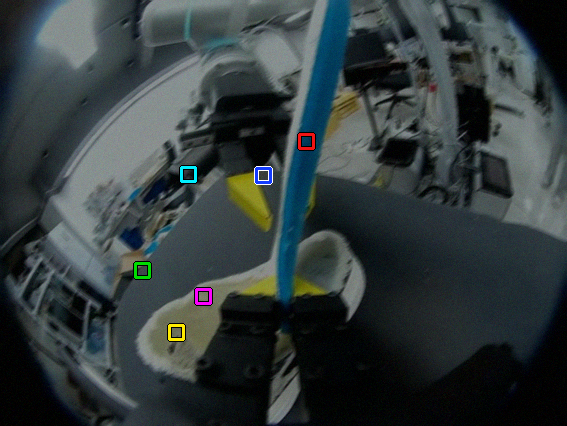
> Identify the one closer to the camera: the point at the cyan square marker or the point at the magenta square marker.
point at the magenta square marker
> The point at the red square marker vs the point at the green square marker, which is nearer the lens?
point at the red square marker
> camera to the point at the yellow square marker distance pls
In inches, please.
3.5
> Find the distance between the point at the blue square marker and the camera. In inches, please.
16.7
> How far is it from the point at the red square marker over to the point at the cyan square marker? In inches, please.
48.0
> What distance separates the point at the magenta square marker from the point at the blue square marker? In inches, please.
13.6
